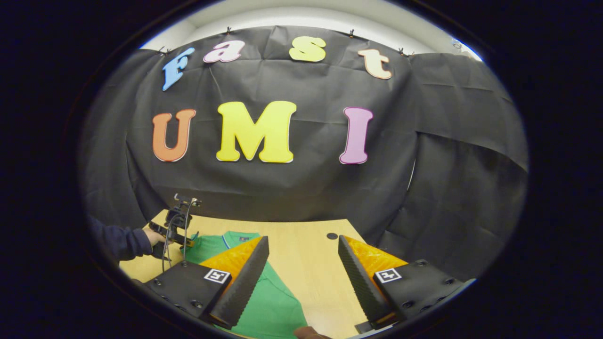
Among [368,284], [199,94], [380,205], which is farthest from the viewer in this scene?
[380,205]

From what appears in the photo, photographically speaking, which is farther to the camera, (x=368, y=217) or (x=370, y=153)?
(x=368, y=217)

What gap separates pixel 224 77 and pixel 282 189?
690 millimetres

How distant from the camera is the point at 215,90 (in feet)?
1.73

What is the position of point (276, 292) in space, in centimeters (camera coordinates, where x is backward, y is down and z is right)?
(-31.4, 33.0, -5.7)

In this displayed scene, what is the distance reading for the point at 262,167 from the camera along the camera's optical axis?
2.090ft

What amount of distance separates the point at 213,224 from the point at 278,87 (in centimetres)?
79.0

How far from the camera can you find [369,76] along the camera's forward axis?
55.4cm

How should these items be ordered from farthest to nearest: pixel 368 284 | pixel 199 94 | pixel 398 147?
1. pixel 398 147
2. pixel 199 94
3. pixel 368 284

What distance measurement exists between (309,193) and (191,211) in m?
0.65

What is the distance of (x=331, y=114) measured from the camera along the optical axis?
1.971 ft

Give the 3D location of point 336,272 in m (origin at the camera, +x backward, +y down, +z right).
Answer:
(-0.426, 0.336, 0.131)

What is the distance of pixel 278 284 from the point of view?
0.35 metres

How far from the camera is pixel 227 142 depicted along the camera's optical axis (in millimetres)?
598

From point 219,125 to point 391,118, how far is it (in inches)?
32.54

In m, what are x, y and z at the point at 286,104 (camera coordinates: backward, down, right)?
(-0.574, -0.383, -0.046)

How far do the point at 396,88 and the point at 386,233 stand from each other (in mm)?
1022

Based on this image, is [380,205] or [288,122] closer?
[288,122]

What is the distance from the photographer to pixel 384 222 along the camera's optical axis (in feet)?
2.72

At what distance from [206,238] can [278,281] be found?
0.38 metres

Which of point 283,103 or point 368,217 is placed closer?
point 283,103

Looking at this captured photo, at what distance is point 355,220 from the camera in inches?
31.39

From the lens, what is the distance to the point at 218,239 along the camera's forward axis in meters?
0.55
